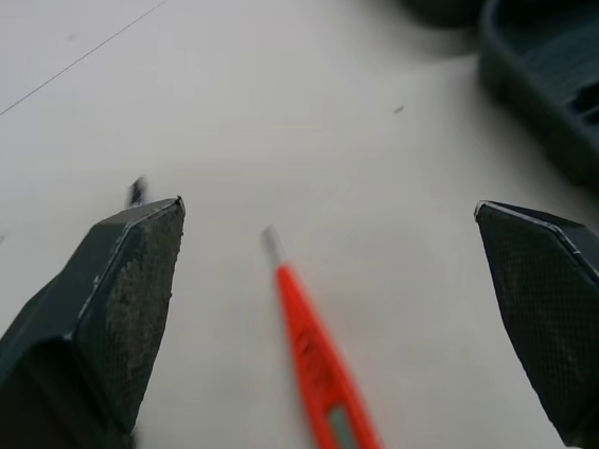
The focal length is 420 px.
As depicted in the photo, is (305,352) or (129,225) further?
(305,352)

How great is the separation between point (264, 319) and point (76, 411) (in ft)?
0.322

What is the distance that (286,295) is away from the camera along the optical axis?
0.156m

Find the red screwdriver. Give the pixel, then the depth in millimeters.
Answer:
[314,363], 140 millimeters

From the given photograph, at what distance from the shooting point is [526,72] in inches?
6.27

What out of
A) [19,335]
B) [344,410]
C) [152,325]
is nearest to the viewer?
[19,335]

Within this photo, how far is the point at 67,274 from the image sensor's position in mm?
62

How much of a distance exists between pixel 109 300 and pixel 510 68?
0.170 m

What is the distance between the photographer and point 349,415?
12.7 cm

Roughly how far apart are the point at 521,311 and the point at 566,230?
0.018 m

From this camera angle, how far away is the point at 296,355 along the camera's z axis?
145 mm

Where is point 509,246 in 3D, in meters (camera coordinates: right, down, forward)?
(0.043, 0.004, 0.083)

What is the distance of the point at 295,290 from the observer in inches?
6.16

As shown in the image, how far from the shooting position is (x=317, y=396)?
13.5 centimetres

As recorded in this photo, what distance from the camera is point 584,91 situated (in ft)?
0.515

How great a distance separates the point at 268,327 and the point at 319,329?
0.020 m

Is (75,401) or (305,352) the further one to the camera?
(305,352)

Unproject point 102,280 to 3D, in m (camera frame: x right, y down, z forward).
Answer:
(-0.029, 0.008, 0.061)
